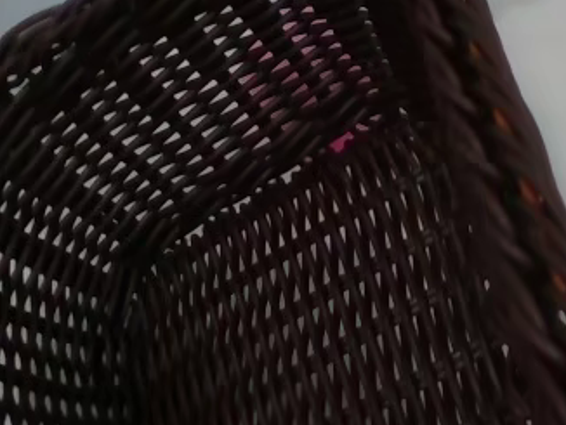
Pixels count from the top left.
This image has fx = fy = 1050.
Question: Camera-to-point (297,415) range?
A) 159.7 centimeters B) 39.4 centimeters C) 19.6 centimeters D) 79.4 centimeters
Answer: B

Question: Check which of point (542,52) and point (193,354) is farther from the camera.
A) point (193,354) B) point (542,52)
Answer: B

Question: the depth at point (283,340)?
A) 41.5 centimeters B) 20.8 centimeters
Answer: A

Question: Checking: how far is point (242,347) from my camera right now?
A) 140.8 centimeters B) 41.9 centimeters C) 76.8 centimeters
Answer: B

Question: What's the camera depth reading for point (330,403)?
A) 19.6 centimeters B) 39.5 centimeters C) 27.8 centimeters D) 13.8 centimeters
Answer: B

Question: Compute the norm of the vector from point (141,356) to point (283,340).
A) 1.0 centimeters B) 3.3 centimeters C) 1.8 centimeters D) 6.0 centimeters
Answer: D

